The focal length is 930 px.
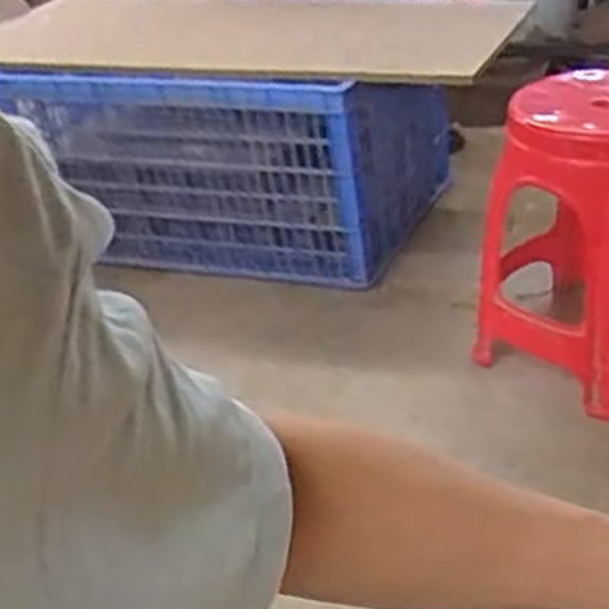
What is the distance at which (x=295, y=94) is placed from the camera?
2046 millimetres

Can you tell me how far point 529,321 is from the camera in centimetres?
169.5

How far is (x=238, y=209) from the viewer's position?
2.28 metres

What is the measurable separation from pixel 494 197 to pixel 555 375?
0.39 m

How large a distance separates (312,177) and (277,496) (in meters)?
1.85

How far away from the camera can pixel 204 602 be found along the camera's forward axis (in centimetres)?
27.2

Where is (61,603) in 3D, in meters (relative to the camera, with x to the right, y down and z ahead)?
(-0.053, 0.067, 0.211)

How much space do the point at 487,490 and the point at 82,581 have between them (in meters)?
0.21

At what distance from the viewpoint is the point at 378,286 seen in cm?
219.1

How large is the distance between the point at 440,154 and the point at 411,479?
2302mm

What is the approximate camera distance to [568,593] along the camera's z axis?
0.39 meters

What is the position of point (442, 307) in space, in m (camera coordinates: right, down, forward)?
(0.309, 0.007, 2.093)

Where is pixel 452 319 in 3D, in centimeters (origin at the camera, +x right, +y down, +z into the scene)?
(33.0, 3.3, 207.3)

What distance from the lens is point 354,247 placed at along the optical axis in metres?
2.18

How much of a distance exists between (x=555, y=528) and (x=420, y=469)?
2.58 inches

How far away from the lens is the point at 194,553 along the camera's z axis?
0.27 metres

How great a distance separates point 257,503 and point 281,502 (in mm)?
14

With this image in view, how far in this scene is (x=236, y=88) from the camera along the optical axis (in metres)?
2.07
